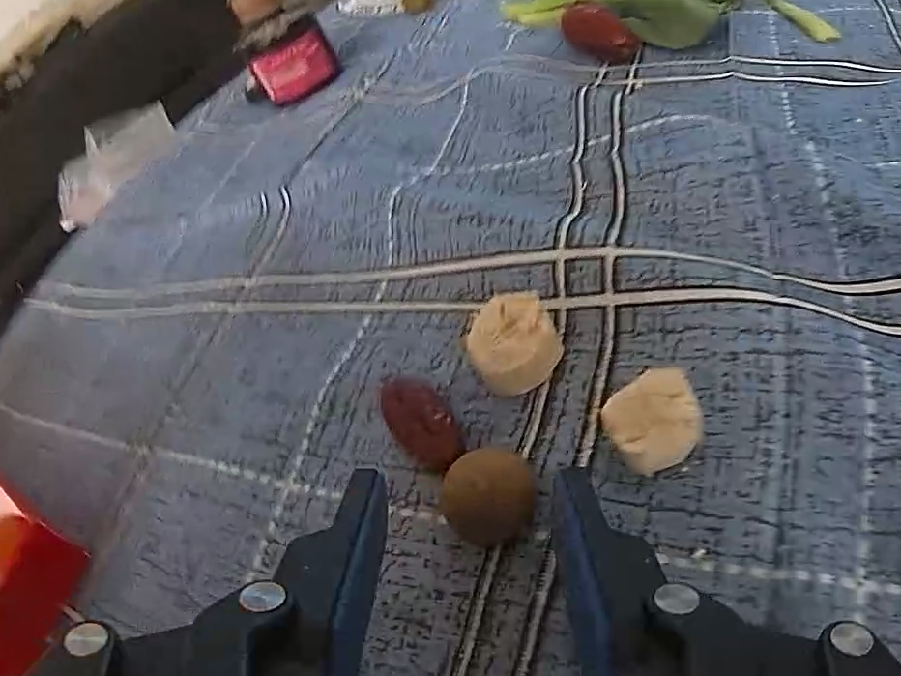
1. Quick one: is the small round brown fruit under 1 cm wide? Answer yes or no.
No.
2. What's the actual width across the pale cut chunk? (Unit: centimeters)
2.5 cm.
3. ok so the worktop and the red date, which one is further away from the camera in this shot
The red date.
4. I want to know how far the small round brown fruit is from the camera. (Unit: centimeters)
12.8 cm.
